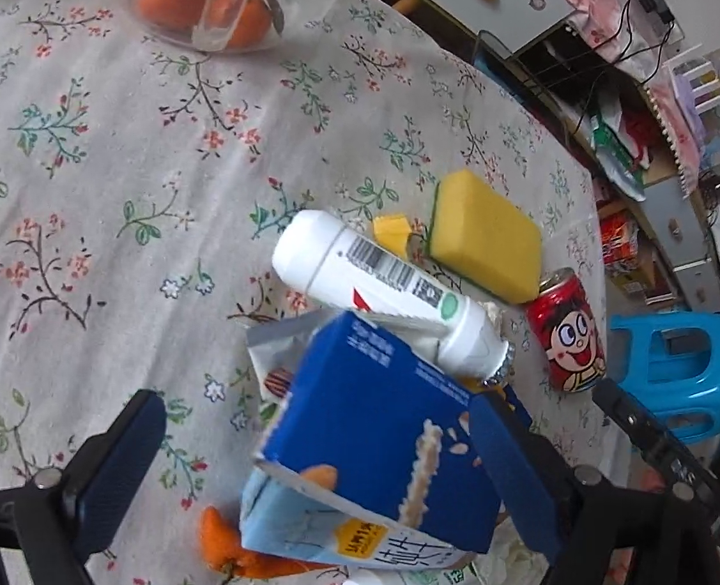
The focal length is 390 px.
camera to the floral-print tablecloth seen at x=10, y=155 distance pls
=> That's 117 millimeters.
how about the spot at x=345, y=416, is it farther than 170 millimeters from the camera
(Y/N)
=> N.
Tell me if the spot at x=130, y=421 is farther away than the spot at x=423, y=108. (Y/N)
=> N.
When you look at this picture and think about how far things are from the camera, which would you say is nearer, the spot at x=169, y=211 or the spot at x=549, y=174?
=> the spot at x=169, y=211
Estimate depth: the spot at x=30, y=54.
=> The camera is 123 millimeters from the spot at x=30, y=54.
Where along the depth axis is the spot at x=464, y=569, counting from the camera?
=> About 172 millimeters.
how far away is the spot at x=464, y=569 from the floral-print tablecloth seen at x=10, y=155
=> Somewhere around 311 millimeters.
